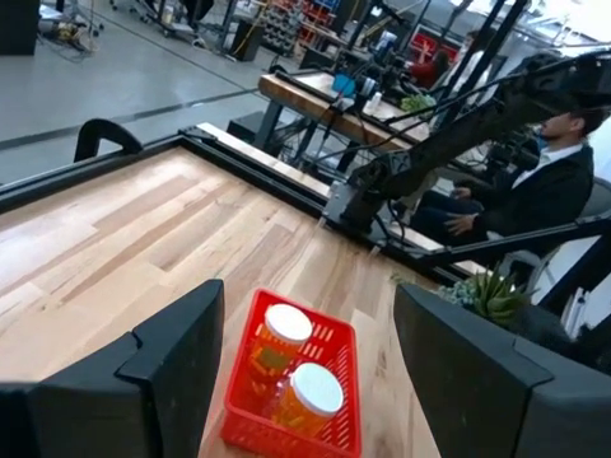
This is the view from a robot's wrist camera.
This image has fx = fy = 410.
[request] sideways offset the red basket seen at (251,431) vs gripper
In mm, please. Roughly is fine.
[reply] Left: 31 mm
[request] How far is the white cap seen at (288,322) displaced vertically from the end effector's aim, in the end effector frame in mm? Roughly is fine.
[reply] Down: 156 mm
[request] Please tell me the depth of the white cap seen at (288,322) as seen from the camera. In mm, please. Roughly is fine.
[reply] About 387 mm
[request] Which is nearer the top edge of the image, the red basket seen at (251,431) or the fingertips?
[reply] The fingertips
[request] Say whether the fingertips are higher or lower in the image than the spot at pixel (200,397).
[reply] Higher
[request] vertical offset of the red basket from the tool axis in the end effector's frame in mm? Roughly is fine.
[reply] Down: 197 mm
